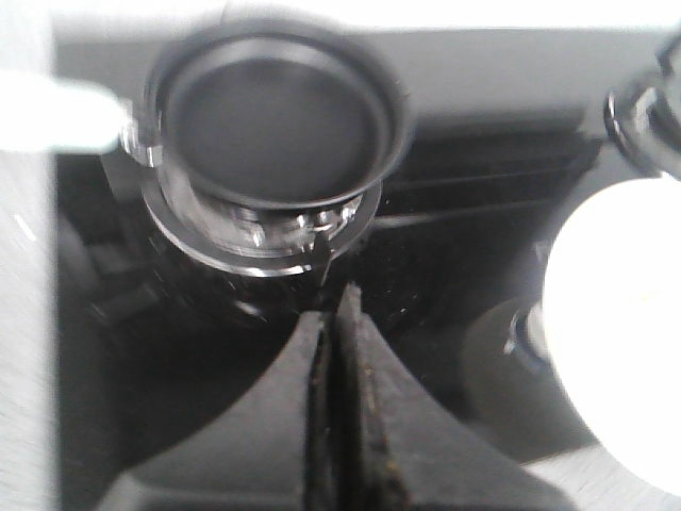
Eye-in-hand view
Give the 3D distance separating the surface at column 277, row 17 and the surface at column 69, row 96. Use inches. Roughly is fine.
6
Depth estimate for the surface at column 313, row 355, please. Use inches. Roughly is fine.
4
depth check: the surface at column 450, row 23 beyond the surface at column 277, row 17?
Yes.
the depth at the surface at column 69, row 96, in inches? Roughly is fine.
11
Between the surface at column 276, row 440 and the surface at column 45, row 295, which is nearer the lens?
surface at column 276, row 440
